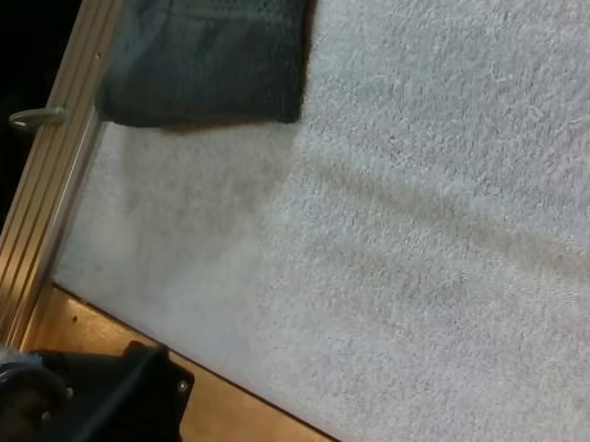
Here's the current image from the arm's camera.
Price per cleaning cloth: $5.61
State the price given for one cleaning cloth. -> $5.61
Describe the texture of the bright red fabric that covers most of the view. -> The fabric covering most of the view is whitish-grey rather than bright red, and it has a fuzzy, terry-like texture.
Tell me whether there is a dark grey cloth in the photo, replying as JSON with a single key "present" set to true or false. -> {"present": true}
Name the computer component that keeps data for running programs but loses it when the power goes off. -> RAM
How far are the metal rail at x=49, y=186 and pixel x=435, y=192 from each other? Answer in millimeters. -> 294
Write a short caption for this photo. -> A dark folded cloth rests by a pale fuzzy towel, beside a grooved metal rail.
